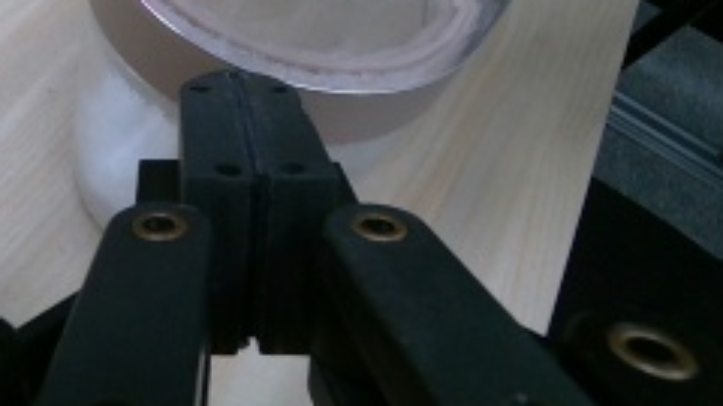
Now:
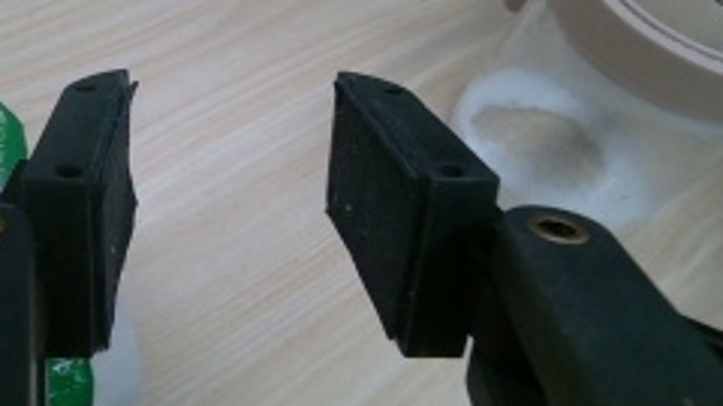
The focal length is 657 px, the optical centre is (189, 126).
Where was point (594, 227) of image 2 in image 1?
on the gripper
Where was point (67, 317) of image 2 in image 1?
on the gripper
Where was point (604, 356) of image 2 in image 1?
on the gripper
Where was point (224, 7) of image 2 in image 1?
out of view
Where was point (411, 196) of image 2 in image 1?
on the gripper
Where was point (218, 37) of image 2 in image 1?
out of view
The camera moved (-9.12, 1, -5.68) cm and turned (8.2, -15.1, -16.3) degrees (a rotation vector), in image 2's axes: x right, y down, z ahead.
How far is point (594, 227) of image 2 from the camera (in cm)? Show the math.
Match in image 1: it moves with the camera, so can't triangulate
Depth ≈ 7.3 cm
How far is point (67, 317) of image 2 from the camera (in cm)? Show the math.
Match in image 1: it moves with the camera, so can't triangulate
Depth ≈ 8.3 cm
